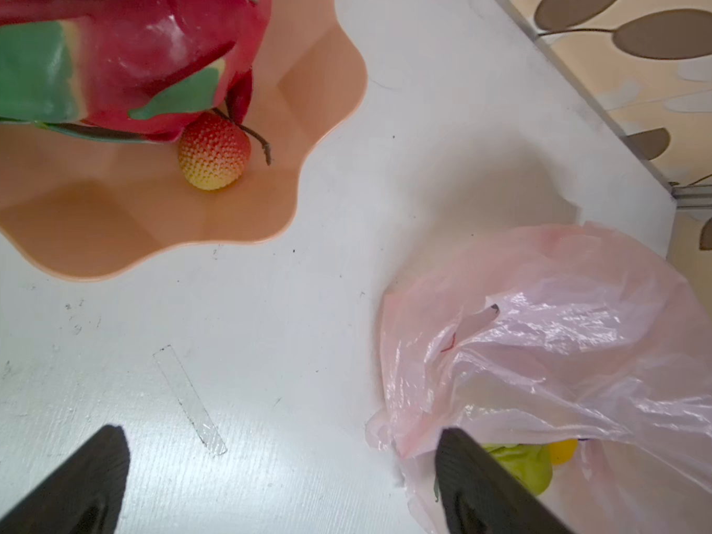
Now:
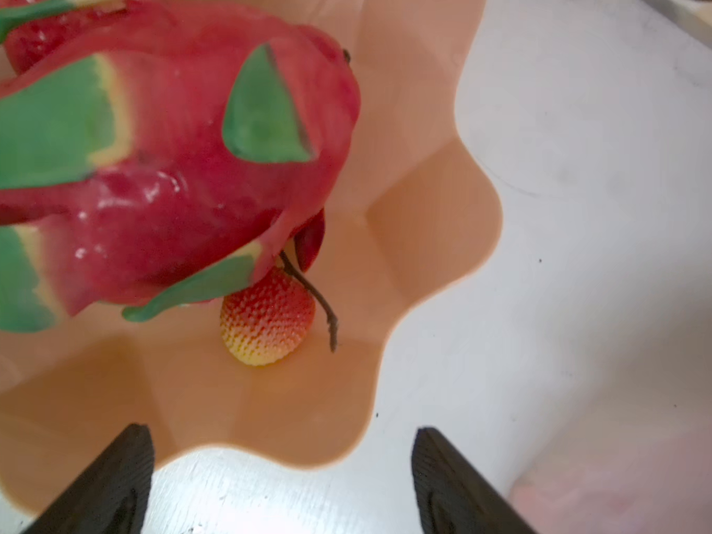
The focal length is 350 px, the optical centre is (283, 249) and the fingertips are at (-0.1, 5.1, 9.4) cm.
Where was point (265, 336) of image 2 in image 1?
[220, 159]
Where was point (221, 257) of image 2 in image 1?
[199, 68]
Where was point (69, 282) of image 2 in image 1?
[91, 78]
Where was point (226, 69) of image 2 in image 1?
out of view
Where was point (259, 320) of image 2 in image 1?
[214, 146]
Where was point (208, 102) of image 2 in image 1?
out of view
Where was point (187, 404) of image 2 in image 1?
[161, 219]
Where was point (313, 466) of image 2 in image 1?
[260, 240]
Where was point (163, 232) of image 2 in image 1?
[160, 47]
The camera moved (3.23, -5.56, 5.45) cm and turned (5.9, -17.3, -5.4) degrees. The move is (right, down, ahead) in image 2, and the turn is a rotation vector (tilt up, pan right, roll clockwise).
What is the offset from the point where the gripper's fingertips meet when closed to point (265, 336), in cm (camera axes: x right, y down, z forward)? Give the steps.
Match in image 1: (220, 159)
Lens distortion: small, but non-square pixels can throw off triangulation
Estimated depth ≈ 13.8 cm
Right of the camera ≈ -0.7 cm
Down from the camera ≈ 3.2 cm
From the fingertips = (right, down, depth) - fingertips = (-0.7, 3.2, 13.8) - (-0.1, 5.1, 9.4) = (-0.6, -1.9, 4.4) cm
Between the fingers? no
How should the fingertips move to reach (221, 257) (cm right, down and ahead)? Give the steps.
Match in image 1: (199, 68)
Lens distortion: small, but non-square pixels can throw off triangulation
Estimated depth ≈ 9.8 cm
Right of the camera = (x - centre x) * depth / focal length = (221 - 283) * 9.8 / 350 = -1.7 cm
Down from the camera = (y - centre y) * depth / focal length = (257 - 249) * 9.8 / 350 = 0.2 cm
From the fingertips = (right, down, depth) - fingertips = (-1.7, 0.2, 9.8) - (-0.1, 5.1, 9.4) = (-1.6, -4.9, 0.4) cm
Between the fingers? no
